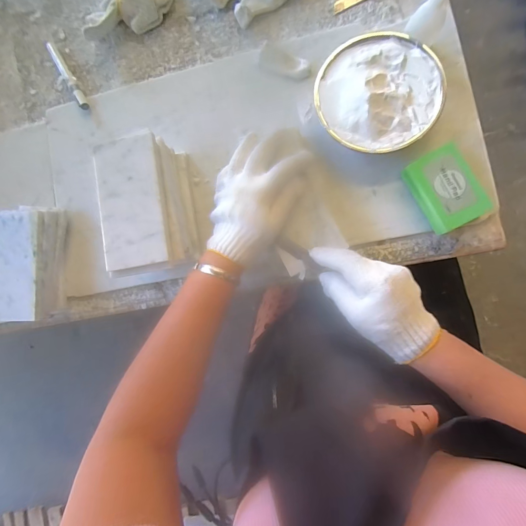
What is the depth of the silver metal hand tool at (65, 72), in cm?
46.7
